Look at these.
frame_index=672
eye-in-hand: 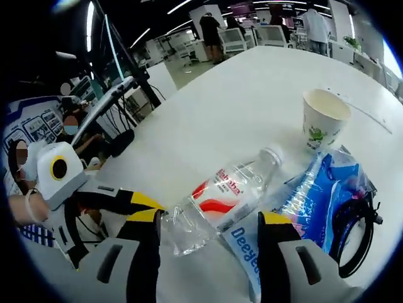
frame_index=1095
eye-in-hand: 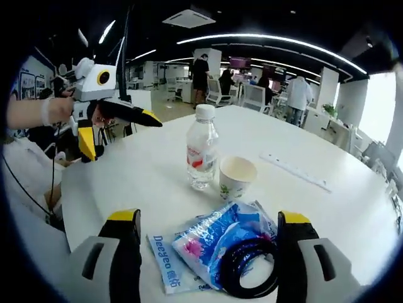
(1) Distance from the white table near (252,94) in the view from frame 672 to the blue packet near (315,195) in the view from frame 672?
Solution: about 27 centimetres
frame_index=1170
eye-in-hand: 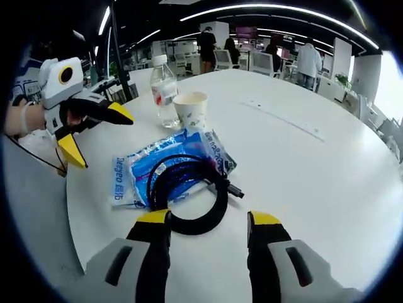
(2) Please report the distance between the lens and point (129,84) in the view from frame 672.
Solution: about 30 centimetres
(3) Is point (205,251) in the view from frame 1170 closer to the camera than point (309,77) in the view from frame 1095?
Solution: yes
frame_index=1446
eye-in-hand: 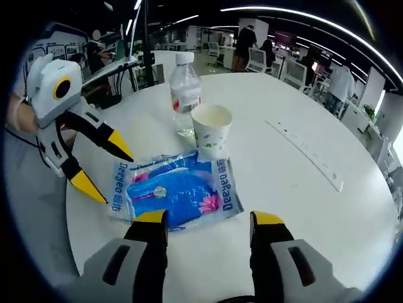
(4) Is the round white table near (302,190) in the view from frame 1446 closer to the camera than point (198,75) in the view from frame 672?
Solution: yes
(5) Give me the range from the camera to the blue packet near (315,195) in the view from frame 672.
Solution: about 10 centimetres
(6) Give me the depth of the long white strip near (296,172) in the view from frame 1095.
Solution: about 36 centimetres
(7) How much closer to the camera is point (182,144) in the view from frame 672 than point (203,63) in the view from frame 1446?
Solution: 363 centimetres
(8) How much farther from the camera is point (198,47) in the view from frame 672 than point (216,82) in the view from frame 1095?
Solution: 52 centimetres
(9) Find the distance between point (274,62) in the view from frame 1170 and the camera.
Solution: about 168 centimetres
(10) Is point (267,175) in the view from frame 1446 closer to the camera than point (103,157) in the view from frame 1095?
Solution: yes
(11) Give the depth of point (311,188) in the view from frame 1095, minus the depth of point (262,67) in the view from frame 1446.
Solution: -176 centimetres
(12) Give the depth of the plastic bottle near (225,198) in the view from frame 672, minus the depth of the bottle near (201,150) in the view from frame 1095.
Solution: -11 centimetres
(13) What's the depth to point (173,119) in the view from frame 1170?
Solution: about 31 centimetres
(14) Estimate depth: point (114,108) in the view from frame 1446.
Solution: about 39 centimetres
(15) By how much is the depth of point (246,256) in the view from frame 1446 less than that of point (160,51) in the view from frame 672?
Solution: 373 centimetres
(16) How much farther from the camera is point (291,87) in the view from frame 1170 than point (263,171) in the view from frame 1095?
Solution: 23 centimetres
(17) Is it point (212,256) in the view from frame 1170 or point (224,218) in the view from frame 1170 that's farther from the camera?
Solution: point (224,218) in the view from frame 1170
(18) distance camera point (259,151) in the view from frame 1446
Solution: about 28 centimetres
